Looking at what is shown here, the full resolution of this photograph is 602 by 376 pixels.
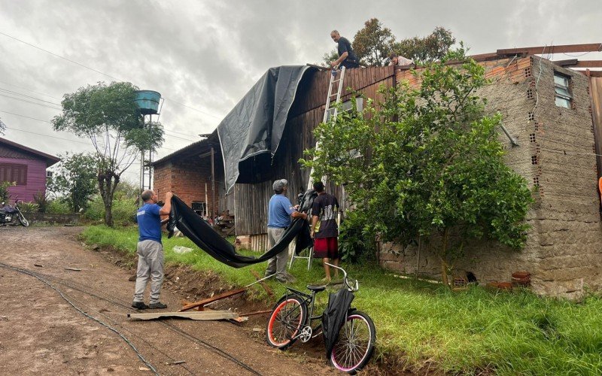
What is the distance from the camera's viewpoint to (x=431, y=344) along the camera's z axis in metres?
4.15

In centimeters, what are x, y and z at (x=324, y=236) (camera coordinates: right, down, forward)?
(40, 81, 692)

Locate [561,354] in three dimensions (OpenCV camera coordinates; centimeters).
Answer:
(225, 144, 358)

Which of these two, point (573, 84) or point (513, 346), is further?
point (573, 84)

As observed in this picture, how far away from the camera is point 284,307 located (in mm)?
5344

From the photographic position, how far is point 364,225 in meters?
6.42

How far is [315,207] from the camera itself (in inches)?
274

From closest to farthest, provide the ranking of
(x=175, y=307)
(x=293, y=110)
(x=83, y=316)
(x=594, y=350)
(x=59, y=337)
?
(x=594, y=350) → (x=59, y=337) → (x=83, y=316) → (x=175, y=307) → (x=293, y=110)

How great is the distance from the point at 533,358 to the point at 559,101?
4702 mm

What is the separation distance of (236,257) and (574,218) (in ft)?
17.2

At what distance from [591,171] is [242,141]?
698 centimetres

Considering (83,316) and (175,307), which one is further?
(175,307)

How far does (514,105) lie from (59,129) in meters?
19.9

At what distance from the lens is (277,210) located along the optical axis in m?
7.03

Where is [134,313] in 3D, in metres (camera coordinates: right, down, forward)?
(-2.31, 1.74, 5.75)

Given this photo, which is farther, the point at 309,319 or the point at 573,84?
the point at 573,84

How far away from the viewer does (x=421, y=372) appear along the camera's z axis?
3920 millimetres

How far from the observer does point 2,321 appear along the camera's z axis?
5.07m

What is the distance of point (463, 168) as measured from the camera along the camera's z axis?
5.68m

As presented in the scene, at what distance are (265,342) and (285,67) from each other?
6.53 metres

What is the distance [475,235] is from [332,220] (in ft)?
7.32

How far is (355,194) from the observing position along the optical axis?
6.45 metres

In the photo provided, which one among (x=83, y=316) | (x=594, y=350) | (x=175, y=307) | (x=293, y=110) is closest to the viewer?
(x=594, y=350)
